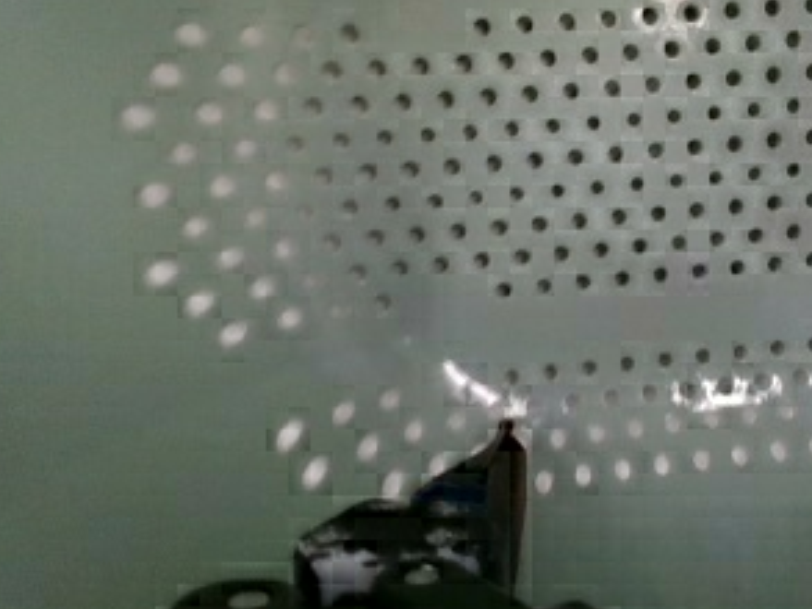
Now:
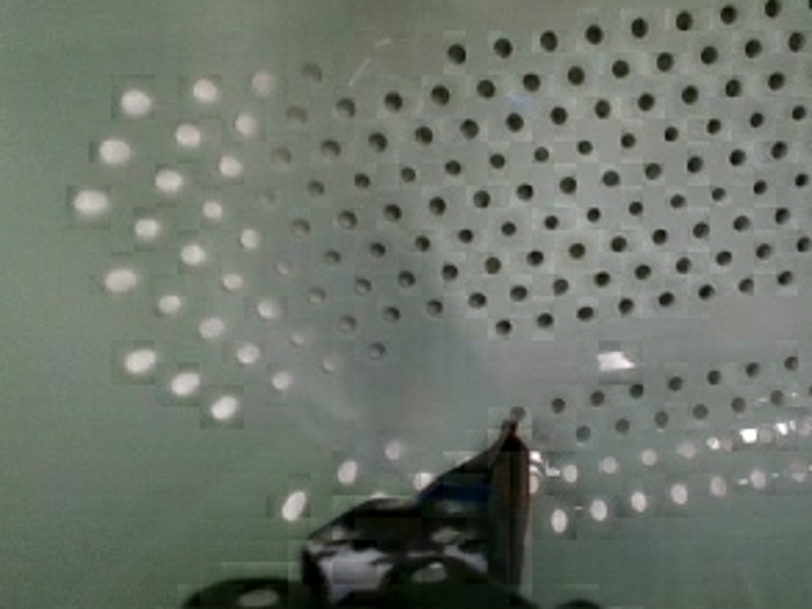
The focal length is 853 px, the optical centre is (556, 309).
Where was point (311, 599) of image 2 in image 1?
on the gripper
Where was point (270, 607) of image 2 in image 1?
on the gripper
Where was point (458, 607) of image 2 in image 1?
on the gripper
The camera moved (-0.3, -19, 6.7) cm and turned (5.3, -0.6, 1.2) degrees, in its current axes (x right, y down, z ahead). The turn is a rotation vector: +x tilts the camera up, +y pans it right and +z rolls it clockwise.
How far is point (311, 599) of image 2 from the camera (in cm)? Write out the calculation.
Same point in image 1: it moves with the camera, so can't triangulate
Depth by eye ~ 9.9 cm
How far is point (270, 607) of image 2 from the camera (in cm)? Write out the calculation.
Same point in image 1: it moves with the camera, so can't triangulate
Depth by eye ~ 9.5 cm
